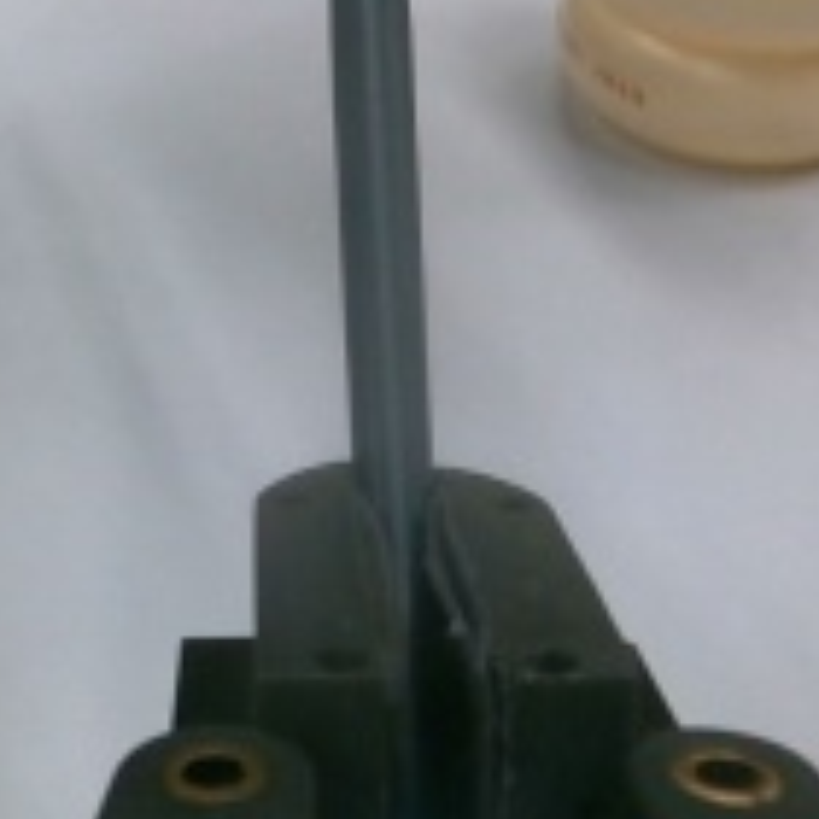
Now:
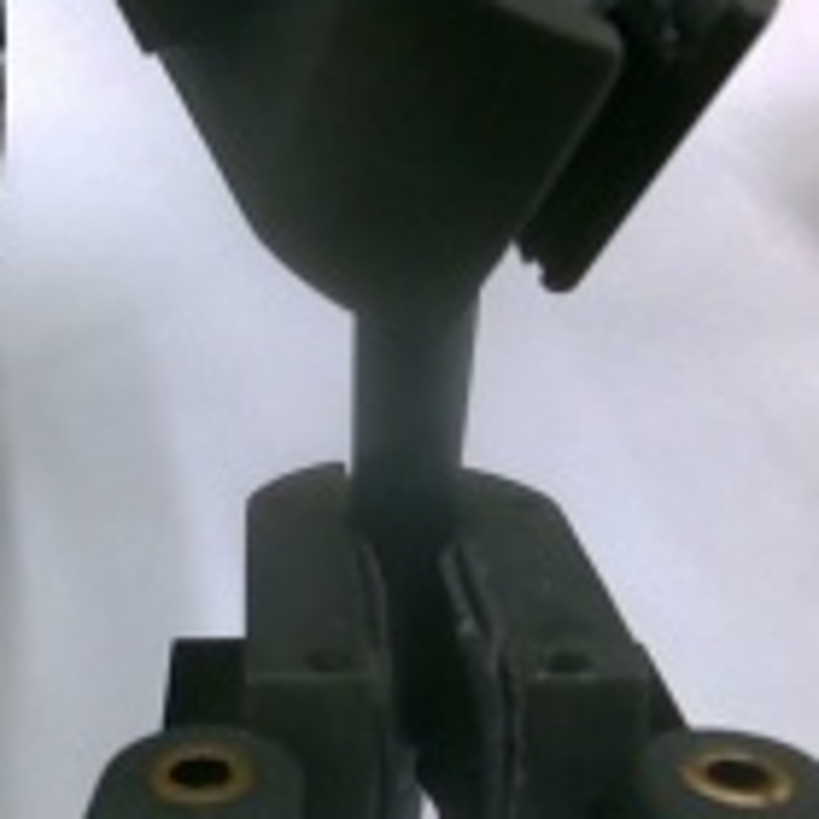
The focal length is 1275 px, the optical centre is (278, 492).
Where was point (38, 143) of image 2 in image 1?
out of view
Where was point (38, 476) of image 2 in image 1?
out of view
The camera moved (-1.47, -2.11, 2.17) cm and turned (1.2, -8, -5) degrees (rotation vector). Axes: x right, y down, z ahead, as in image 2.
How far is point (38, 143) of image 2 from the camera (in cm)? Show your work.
In image 1: out of view, so can't triangulate
Depth ≈ 41.7 cm
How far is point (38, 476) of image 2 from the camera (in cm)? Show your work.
In image 1: out of view, so can't triangulate
Depth ≈ 30.5 cm
